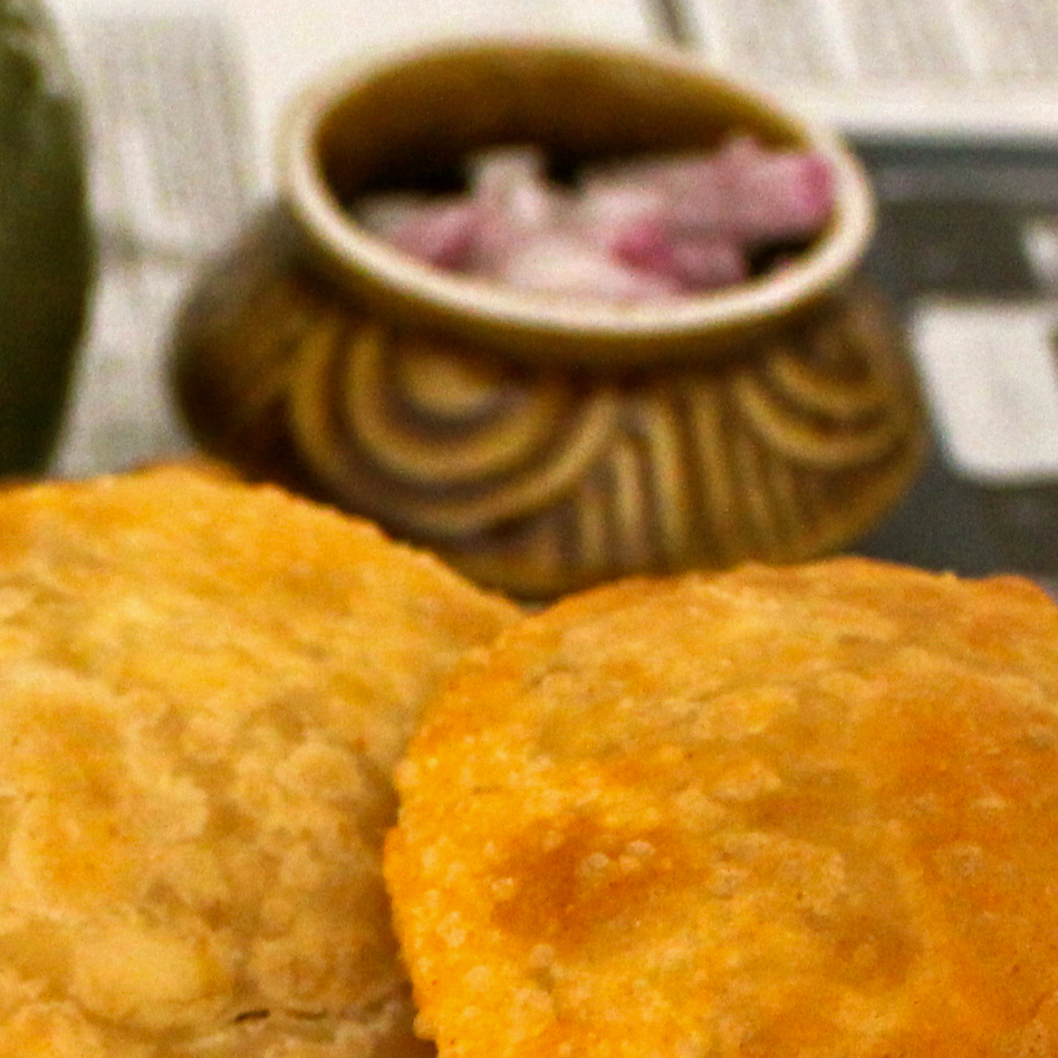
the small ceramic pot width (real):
9.0 centimeters.
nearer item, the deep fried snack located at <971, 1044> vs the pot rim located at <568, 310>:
The deep fried snack.
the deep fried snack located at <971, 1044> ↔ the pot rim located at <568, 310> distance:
16.3 centimeters.
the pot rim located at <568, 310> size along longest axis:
7.3 centimeters.
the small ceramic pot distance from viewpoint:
49.5 centimeters.
